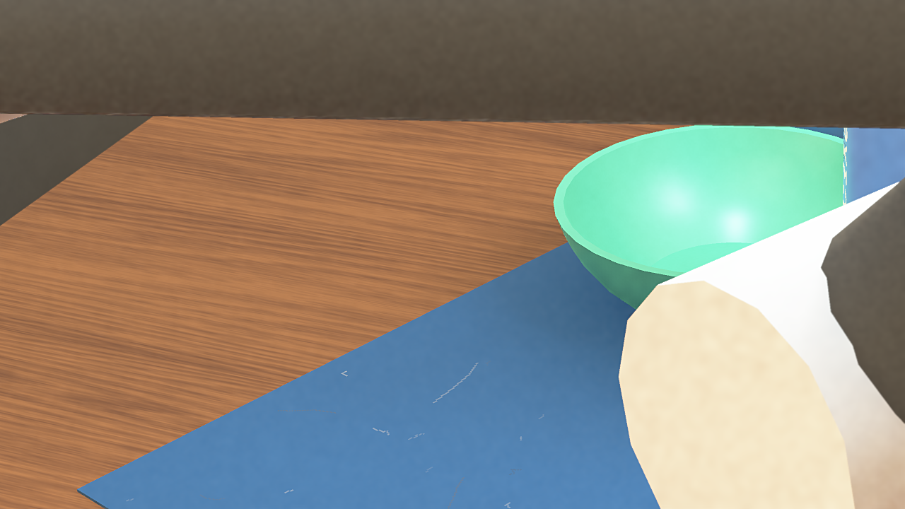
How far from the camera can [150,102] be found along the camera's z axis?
49.6cm

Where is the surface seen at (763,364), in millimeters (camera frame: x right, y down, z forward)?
(54, 19, 424)

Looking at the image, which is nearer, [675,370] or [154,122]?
[675,370]

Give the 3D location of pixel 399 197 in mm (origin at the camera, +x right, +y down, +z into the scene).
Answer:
(-18, -19, 828)

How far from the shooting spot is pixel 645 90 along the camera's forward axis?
40.2 cm

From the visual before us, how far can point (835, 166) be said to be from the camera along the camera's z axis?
0.765m

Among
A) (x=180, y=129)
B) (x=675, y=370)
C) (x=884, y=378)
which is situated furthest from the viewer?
(x=180, y=129)

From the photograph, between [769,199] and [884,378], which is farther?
[769,199]

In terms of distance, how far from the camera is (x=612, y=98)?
0.410 m

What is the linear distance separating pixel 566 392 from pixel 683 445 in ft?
0.829

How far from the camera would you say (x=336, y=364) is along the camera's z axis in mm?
727

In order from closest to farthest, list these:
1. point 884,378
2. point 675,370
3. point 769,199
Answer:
point 884,378 → point 675,370 → point 769,199

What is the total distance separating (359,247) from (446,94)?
0.365 m

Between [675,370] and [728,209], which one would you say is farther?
[728,209]

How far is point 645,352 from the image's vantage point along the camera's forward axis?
452mm

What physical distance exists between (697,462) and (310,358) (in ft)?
0.972

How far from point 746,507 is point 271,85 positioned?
119 millimetres

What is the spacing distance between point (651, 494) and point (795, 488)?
227 mm

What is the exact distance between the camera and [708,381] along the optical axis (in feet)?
1.440

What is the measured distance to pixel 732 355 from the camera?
431 mm

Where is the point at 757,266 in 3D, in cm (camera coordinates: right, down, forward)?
(5.4, 0.2, 43.4)

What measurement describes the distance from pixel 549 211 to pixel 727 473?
37.3cm

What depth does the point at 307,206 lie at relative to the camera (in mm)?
827
